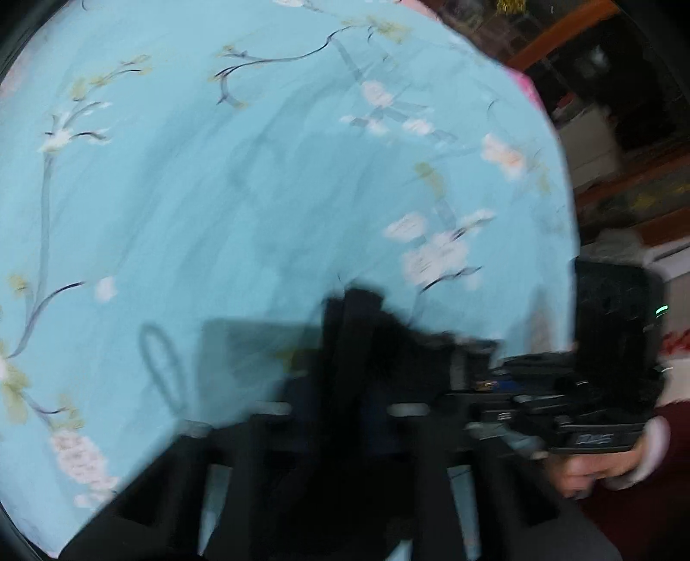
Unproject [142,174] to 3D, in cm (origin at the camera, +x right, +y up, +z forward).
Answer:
(-10.4, 6.0, 10.3)

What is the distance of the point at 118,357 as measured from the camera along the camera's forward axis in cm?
9.3

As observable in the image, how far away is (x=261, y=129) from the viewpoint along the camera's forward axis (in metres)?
0.129

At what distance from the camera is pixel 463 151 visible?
0.623 feet

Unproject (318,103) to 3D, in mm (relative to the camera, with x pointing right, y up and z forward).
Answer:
(-14, 121, 144)

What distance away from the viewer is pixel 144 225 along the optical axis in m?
0.103

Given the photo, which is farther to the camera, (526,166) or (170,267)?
(526,166)

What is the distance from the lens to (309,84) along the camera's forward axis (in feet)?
0.468

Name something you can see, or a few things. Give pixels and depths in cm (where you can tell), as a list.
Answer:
- pants (388, 345)
- sheet (216, 194): 11.8 cm

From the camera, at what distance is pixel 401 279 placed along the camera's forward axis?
14.7cm

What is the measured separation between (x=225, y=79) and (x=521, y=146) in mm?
315

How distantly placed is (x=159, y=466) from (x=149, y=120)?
169 mm

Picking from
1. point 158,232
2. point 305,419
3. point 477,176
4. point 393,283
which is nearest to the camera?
point 305,419

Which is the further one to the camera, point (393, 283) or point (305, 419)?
point (393, 283)

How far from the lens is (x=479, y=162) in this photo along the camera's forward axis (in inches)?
7.71

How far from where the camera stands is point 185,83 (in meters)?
0.110

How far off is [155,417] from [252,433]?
0.073 m

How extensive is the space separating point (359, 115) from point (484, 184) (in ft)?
0.392
